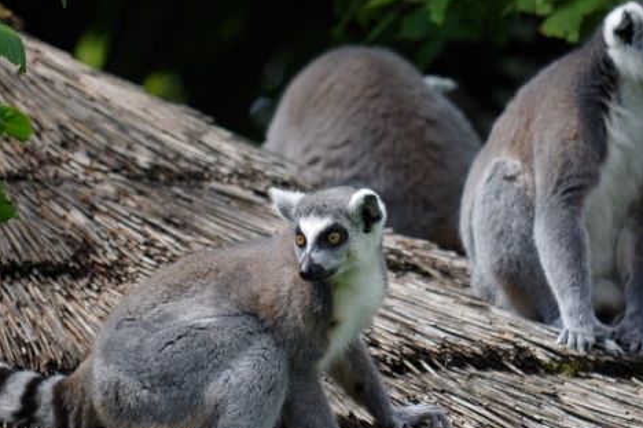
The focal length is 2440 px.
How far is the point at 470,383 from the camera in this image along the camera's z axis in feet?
30.1

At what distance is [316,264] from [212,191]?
153 inches

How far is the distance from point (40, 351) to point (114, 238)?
1586 mm

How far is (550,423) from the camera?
28.3ft

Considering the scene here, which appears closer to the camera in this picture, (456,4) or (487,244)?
(487,244)

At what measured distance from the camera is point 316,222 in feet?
26.3

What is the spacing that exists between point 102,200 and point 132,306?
2.76 meters

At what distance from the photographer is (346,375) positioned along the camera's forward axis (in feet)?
27.2

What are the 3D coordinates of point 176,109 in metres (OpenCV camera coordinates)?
(-0.80, -0.58, 13.54)

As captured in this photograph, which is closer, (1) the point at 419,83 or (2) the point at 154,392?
(2) the point at 154,392

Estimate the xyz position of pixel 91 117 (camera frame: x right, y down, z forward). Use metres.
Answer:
(-1.14, -0.48, 12.08)

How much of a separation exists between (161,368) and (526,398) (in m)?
1.93

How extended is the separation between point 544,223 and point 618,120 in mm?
615

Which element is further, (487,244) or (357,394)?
(487,244)

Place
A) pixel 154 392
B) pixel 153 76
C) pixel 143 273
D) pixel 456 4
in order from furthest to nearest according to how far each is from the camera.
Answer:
pixel 153 76 → pixel 456 4 → pixel 143 273 → pixel 154 392

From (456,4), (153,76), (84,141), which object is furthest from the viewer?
(153,76)

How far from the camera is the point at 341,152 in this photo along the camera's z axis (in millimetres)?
16643

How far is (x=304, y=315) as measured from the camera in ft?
25.3

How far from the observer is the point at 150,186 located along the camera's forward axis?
444 inches

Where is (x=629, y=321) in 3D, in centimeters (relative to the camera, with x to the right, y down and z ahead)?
(146, 51, 1153)

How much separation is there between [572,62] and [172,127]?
82.0 inches

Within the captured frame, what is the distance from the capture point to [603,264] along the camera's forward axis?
12208 millimetres

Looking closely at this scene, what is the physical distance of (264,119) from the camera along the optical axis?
2215 cm
